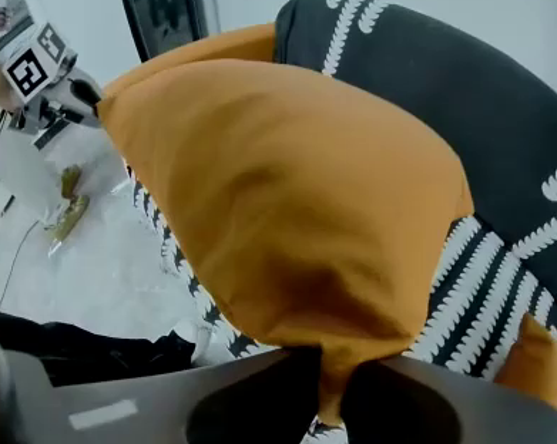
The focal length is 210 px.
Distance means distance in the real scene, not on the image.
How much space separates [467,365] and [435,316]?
0.103m

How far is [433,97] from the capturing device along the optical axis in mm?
340

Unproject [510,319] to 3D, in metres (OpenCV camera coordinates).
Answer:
(0.424, 0.177, 0.228)

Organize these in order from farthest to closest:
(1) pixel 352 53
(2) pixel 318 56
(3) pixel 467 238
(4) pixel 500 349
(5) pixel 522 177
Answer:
1. (2) pixel 318 56
2. (1) pixel 352 53
3. (3) pixel 467 238
4. (5) pixel 522 177
5. (4) pixel 500 349

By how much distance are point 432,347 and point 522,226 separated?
32.7 cm

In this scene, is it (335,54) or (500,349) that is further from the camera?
(335,54)

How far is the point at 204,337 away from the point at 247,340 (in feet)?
1.319

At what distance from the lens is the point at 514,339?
0.674 feet

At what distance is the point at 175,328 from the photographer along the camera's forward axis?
1.987ft

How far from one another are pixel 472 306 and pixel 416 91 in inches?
17.72

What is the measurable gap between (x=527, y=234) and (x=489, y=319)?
21.0 centimetres

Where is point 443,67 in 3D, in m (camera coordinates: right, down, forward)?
(0.294, -0.318, 0.298)

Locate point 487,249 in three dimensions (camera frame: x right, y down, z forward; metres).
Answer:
(0.434, 0.048, 0.316)

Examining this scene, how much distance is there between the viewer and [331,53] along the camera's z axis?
0.494 m

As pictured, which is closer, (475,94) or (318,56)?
(475,94)

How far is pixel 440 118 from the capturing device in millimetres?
346

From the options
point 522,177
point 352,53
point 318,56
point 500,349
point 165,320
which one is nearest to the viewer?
point 500,349

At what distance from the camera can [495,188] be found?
29.7 centimetres

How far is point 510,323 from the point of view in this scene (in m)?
0.224

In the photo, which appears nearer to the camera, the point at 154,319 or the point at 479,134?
the point at 479,134

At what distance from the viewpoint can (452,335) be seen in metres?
0.244

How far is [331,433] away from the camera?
213 mm

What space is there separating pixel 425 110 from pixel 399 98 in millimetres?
66
